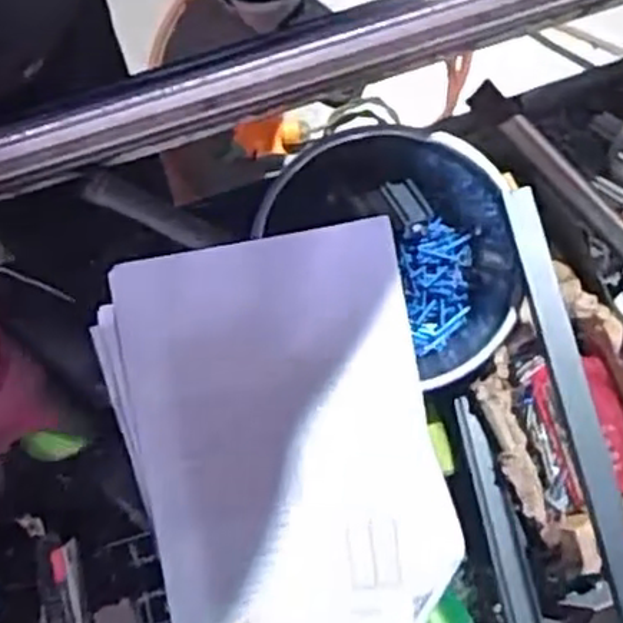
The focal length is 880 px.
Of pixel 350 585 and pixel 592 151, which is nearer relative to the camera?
pixel 350 585

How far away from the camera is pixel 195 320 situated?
0.66 metres

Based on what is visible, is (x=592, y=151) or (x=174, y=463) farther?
(x=592, y=151)

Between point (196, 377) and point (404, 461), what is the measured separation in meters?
0.17

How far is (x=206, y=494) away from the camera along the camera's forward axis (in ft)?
2.12

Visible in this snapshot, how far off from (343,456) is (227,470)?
8.6 cm

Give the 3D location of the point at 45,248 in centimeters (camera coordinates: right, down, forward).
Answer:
(-24.9, -5.9, 82.6)

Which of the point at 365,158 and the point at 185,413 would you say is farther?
the point at 365,158

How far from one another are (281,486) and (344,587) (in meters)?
0.09

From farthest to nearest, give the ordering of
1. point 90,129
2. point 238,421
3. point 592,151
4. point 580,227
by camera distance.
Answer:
point 592,151 > point 580,227 > point 238,421 > point 90,129

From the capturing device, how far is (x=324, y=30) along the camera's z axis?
24.25 inches

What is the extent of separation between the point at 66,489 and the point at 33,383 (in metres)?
0.19

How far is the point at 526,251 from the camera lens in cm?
66.2

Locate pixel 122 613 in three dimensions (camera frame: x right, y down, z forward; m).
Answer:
(-0.136, 0.217, 0.640)

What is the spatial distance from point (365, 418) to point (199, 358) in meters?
0.13

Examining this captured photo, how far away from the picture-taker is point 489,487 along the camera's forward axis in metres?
0.69

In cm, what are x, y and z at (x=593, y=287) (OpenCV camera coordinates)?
(23.1, -2.0, 72.4)

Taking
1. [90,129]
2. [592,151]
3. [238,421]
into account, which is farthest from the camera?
[592,151]

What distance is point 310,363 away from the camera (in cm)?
66.4

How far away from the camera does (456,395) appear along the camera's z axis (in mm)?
710

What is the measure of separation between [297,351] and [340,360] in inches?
1.29

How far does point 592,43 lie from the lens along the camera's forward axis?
4.358ft

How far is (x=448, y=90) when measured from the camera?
142.0cm
